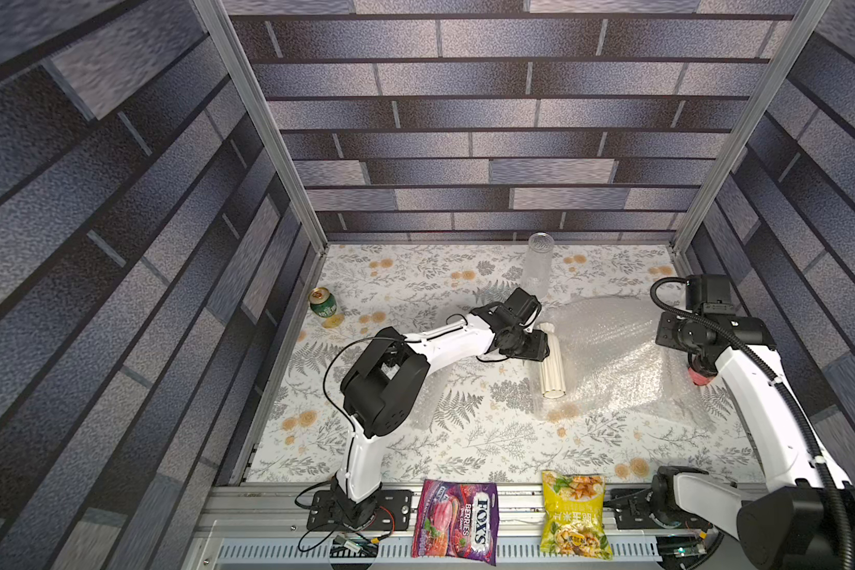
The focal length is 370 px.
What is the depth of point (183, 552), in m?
0.70
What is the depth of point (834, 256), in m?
0.72
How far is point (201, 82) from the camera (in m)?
0.74
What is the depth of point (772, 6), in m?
0.77
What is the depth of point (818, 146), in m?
0.75
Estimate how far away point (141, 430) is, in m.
0.61
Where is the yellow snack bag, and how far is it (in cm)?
(574, 525), 70.0 cm
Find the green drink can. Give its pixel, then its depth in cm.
(323, 303), 95.3 cm
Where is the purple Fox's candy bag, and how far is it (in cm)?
(460, 519), 72.8 cm
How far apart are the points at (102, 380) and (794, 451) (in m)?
0.91
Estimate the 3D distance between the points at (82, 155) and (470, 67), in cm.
70.1
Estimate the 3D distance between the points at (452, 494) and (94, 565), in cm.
54.1
